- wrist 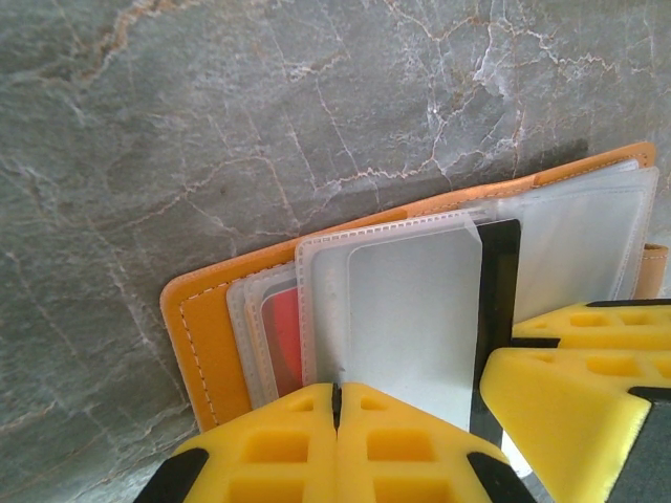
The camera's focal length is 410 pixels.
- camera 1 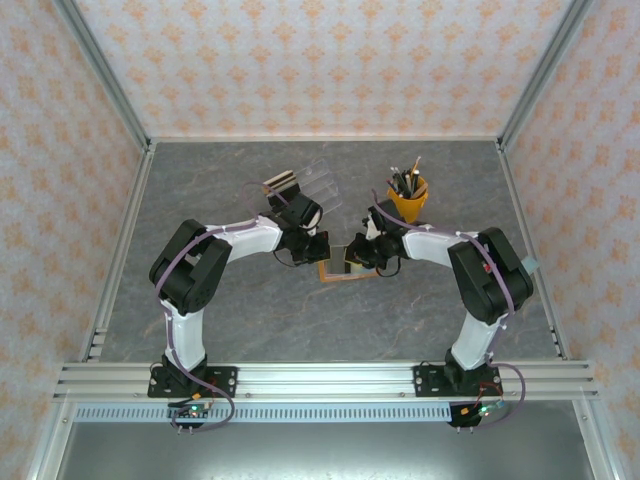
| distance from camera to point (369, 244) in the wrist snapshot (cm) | 9 |
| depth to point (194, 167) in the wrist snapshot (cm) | 7 |
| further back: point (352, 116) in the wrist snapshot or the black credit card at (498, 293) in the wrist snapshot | black credit card at (498, 293) in the wrist snapshot |
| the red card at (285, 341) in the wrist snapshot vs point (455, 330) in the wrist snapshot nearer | red card at (285, 341) in the wrist snapshot |
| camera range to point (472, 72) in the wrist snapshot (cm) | 10 |
